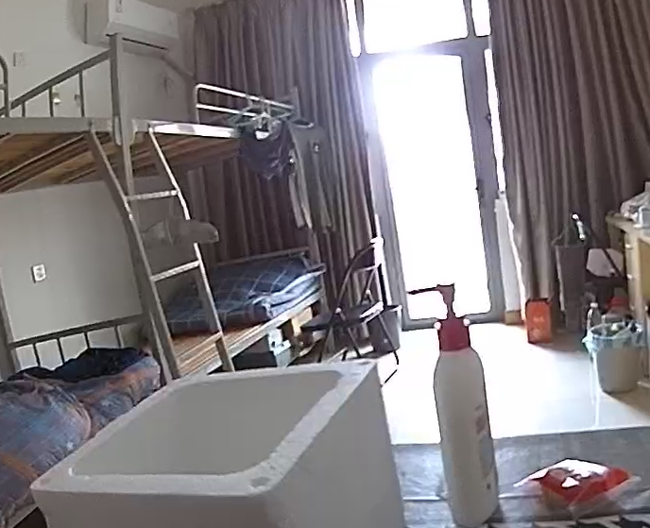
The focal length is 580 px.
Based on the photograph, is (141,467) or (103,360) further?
(103,360)

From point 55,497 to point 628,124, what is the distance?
12.624 ft

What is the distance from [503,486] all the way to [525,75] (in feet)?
11.67

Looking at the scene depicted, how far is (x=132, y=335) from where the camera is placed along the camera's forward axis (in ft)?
9.85

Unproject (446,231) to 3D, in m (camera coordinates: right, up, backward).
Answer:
(0.834, 0.229, -3.995)

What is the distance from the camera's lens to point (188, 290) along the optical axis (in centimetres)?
372.5

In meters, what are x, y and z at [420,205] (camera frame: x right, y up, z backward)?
(0.654, 0.413, -4.029)

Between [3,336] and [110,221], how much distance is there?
3.650 feet

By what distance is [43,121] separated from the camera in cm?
174.2

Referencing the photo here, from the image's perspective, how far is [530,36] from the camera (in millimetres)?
3480

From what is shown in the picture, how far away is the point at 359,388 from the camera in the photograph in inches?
13.51

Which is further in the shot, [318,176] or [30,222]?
[318,176]

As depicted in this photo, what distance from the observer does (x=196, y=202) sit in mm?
4298

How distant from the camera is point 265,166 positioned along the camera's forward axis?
3194 mm

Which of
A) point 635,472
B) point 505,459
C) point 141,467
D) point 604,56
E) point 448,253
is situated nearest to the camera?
point 141,467

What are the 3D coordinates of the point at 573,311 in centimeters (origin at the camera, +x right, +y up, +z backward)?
(145.0, -25.4, -318.6)

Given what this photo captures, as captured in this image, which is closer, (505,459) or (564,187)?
(505,459)

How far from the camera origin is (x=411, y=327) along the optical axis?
162.77 inches

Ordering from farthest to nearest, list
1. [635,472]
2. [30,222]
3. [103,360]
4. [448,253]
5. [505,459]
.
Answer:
[448,253]
[30,222]
[103,360]
[505,459]
[635,472]

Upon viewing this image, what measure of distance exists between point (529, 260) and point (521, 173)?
0.58 meters

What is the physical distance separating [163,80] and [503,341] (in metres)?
3.06

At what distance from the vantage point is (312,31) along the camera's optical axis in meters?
3.96

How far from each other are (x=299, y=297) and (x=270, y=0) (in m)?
2.24
